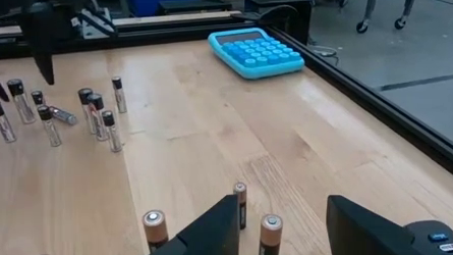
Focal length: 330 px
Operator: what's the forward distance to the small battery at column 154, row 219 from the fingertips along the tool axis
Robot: About 8.1 centimeters.
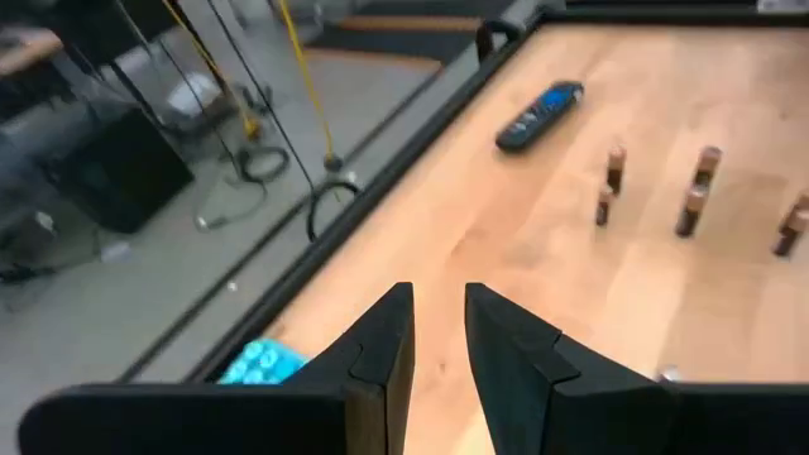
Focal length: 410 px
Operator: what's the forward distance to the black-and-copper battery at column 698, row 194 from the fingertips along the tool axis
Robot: About 20.8 centimeters.
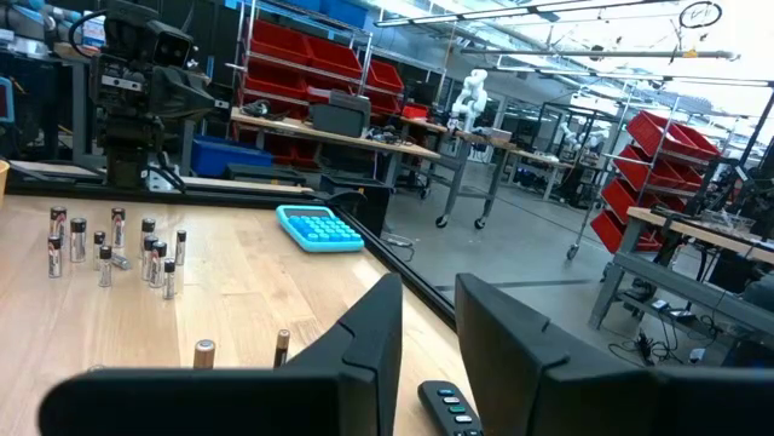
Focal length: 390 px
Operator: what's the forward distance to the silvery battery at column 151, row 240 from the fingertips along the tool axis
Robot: About 29.0 centimeters.
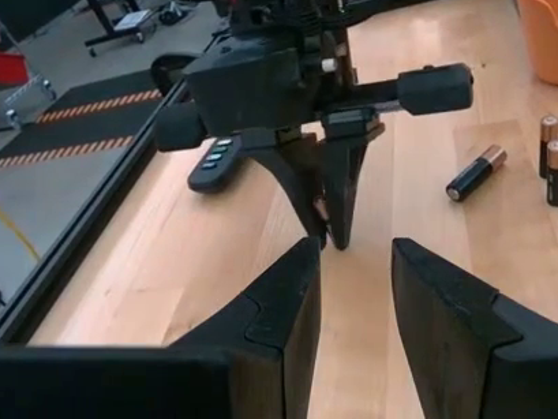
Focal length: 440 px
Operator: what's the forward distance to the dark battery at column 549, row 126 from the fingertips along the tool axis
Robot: About 14.8 centimeters.
